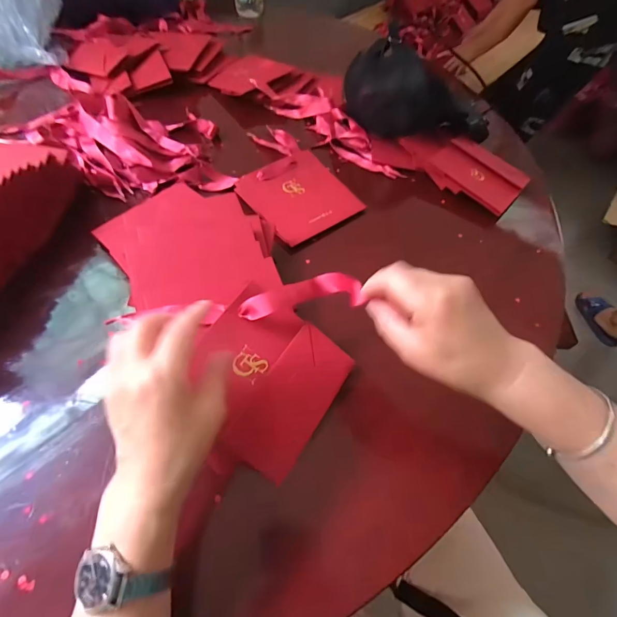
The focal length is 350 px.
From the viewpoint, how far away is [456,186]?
0.550 m

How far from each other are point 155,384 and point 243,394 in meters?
0.100

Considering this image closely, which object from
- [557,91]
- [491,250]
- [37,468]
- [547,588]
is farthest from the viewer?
[557,91]

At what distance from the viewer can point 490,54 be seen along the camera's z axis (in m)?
1.583

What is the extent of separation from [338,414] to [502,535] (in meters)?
0.970

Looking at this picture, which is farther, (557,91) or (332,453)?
(557,91)

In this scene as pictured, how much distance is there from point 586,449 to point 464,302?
13.2cm

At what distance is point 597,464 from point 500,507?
3.168 ft

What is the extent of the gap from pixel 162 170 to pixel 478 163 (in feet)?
1.632

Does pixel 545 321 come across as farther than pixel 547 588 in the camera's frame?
No

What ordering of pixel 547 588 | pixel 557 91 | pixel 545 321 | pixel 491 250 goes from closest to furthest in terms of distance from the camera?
pixel 545 321
pixel 491 250
pixel 547 588
pixel 557 91

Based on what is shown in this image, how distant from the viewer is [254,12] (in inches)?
37.80

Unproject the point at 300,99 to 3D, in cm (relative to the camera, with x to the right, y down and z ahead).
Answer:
(-1.5, -39.3, 65.9)

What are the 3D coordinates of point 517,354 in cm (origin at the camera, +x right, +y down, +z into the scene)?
(14.8, 3.3, 24.9)

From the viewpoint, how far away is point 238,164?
575 mm

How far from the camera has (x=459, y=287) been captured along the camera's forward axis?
24.2cm

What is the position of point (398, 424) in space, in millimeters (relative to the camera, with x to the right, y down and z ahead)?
(95, 122, 371)

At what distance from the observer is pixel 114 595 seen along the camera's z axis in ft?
0.651

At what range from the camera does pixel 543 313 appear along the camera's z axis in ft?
1.482

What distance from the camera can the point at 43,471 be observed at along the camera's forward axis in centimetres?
30.5

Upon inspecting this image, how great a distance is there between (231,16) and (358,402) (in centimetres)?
111.3

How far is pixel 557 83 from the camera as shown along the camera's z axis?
1.420 m

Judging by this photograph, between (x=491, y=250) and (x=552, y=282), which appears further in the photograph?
(x=491, y=250)
